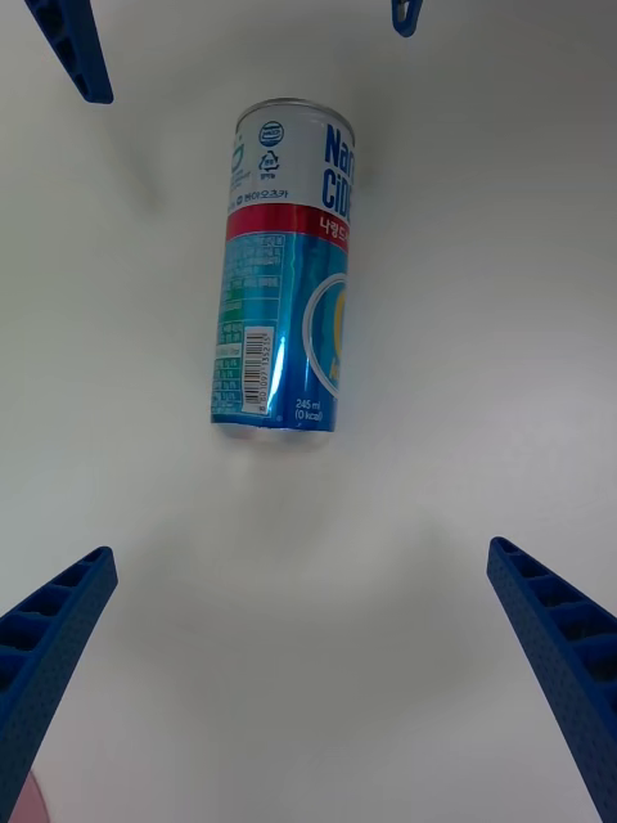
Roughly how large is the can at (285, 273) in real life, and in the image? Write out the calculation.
True span ≈ 12.6 cm
Edges: (272, 428), (300, 100)
Span in pixels = √((300 - 272)² + (428 - 100)²) = 329 px
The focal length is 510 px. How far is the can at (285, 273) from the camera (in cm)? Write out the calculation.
Distance from the camera = focal length × true span / span in pixels = 510 × 12.6 / 329 = 19.5 cm
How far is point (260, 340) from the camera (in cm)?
19.0
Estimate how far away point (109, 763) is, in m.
0.25
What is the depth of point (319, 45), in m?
0.24
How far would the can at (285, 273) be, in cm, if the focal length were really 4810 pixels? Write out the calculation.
Distance from the camera = focal length × true span / span in pixels = 4810 × 12.6 / 329 = 184.2 cm
